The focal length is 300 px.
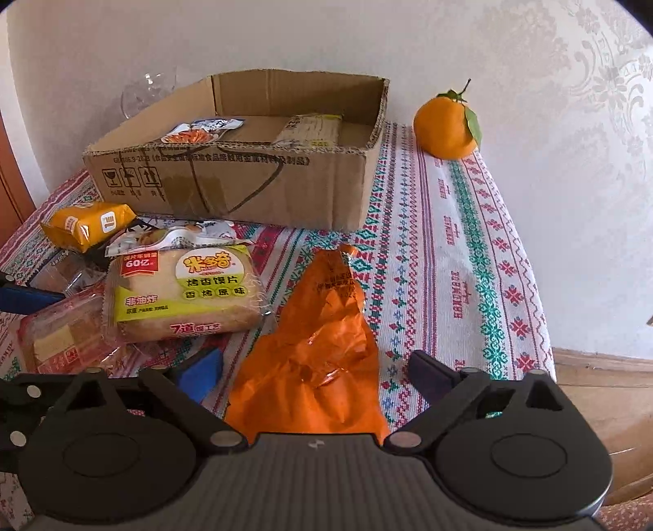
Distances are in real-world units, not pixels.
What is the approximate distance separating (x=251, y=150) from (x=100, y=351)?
14.4cm

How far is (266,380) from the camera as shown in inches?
4.76

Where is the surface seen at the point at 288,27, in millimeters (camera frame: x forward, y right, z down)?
(317, -38, -353)

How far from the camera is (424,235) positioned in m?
0.226

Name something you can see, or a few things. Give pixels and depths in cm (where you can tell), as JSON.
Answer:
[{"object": "wood floor", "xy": [604, 388]}, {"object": "orange foil packet", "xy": [314, 360], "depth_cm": 12.7}, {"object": "patterned cloth", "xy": [469, 266], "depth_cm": 20.4}]

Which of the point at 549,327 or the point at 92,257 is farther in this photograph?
the point at 549,327

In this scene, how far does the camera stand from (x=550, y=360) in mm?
149

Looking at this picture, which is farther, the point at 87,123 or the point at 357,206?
the point at 87,123

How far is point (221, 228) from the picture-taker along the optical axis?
193 millimetres

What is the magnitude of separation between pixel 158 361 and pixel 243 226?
11.9 cm

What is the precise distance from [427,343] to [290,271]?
0.097 m

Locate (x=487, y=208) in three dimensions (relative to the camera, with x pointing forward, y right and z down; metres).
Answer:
(0.258, 0.168, -0.070)

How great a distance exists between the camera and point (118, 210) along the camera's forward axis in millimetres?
213

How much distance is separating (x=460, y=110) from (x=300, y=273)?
10.79 inches

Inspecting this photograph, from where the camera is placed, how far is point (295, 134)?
27.7cm

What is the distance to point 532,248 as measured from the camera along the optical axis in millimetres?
477

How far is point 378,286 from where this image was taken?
0.191 m

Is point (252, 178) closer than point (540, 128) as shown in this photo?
Yes
